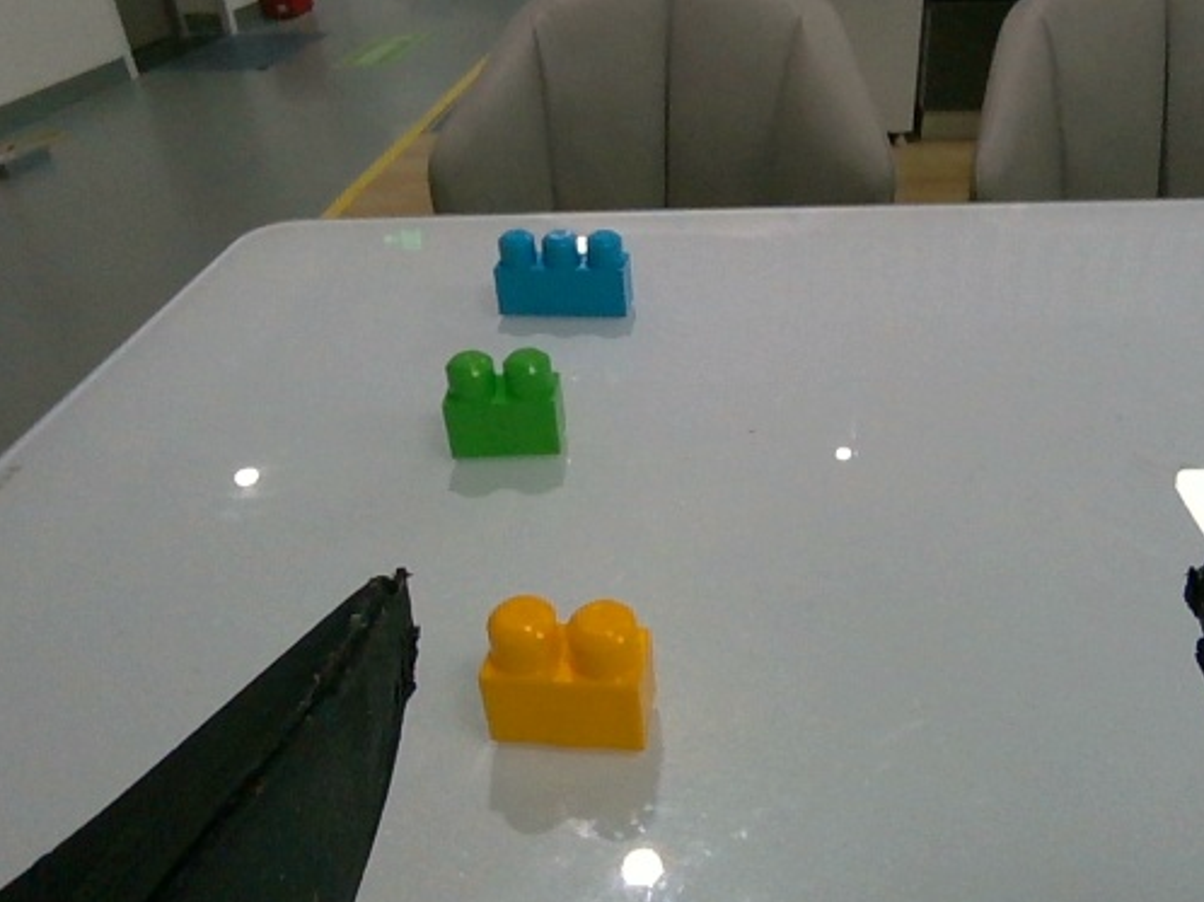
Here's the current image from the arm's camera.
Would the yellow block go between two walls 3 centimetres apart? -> No.
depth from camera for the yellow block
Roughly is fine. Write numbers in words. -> Thirty-seven centimetres.
